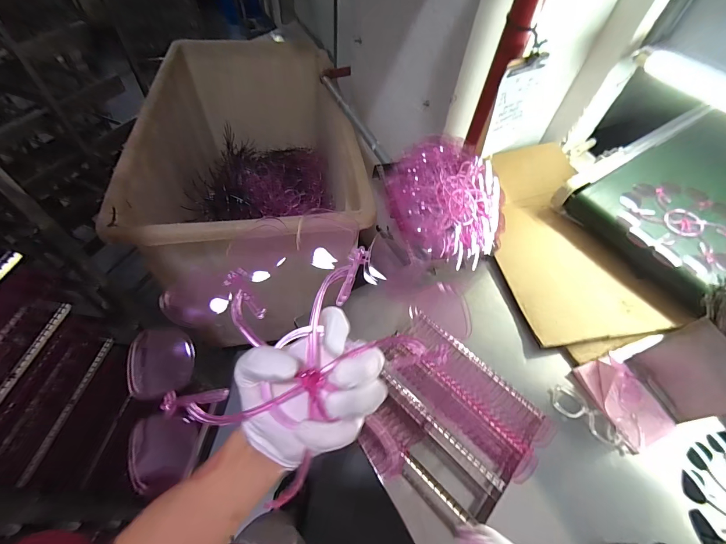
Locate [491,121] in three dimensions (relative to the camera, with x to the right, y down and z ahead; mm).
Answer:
(295, -346, 756)

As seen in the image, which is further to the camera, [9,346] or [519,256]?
[519,256]

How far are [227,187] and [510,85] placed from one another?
1.106 metres

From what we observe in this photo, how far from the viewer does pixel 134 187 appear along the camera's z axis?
0.973 meters

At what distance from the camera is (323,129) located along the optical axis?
1685 millimetres

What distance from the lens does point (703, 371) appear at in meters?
0.674

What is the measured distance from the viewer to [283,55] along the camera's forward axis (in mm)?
1673

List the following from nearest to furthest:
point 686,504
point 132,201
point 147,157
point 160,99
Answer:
point 686,504 < point 132,201 < point 147,157 < point 160,99

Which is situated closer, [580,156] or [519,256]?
[519,256]

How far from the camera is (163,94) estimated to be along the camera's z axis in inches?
49.61

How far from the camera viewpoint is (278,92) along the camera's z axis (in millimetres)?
1771

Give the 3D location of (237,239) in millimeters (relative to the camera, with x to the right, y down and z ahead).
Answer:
(-342, -89, 897)

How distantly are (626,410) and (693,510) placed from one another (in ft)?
0.589

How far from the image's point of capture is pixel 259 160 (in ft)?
4.861

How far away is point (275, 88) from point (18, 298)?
1555 millimetres

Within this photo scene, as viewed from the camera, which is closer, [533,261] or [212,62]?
[533,261]

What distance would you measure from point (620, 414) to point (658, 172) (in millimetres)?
764

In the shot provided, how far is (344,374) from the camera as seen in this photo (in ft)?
0.856

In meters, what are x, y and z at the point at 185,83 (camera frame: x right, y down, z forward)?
(-0.803, -0.853, 1.496)

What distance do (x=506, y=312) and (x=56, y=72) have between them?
59.81 inches

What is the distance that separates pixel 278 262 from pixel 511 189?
804 mm

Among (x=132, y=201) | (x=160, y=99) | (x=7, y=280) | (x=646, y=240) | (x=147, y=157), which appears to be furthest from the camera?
(x=160, y=99)

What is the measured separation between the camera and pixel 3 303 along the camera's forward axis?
0.559 metres
